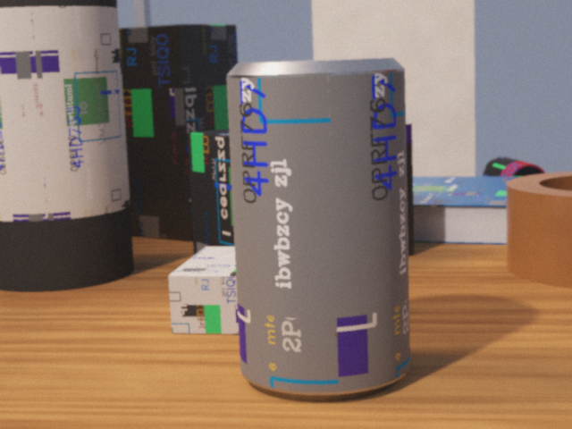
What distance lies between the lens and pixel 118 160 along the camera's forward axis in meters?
0.561

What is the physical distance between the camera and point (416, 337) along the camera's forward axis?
429mm

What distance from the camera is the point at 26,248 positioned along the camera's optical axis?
1.768 ft

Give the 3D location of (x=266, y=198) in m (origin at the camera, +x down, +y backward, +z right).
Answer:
(-0.006, -0.344, -0.007)

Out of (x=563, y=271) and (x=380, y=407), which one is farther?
(x=563, y=271)

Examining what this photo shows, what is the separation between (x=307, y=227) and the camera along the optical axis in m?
0.340

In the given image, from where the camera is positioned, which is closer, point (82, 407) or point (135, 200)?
point (82, 407)

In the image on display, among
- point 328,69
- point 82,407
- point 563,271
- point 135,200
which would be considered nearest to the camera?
point 328,69

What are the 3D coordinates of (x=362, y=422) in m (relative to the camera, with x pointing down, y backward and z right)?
(0.071, -0.333, 0.026)

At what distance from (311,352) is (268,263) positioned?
0.115ft

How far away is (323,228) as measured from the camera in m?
0.340

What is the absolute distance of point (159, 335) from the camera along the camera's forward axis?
44.8cm

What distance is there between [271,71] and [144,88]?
35.3cm

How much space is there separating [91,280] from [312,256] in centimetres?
24.1

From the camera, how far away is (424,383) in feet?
1.211

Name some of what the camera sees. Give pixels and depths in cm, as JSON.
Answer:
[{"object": "can", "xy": [320, 226], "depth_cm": 33.9}]

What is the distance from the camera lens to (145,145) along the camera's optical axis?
2.240 feet

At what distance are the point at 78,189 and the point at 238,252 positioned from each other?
7.98 inches
